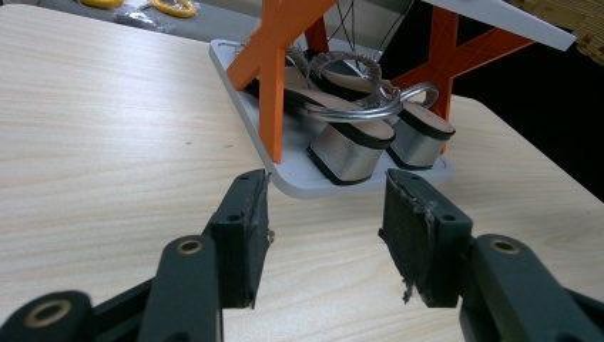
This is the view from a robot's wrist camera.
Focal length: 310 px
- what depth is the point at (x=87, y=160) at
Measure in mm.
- 207 millimetres
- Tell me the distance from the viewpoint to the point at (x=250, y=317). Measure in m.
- 0.172 metres
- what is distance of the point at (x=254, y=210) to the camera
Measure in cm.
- 8.4 centimetres
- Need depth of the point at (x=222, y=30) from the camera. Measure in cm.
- 198.3 centimetres
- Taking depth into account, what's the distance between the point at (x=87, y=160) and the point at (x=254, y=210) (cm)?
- 18.0 centimetres
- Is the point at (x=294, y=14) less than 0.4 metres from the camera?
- Yes
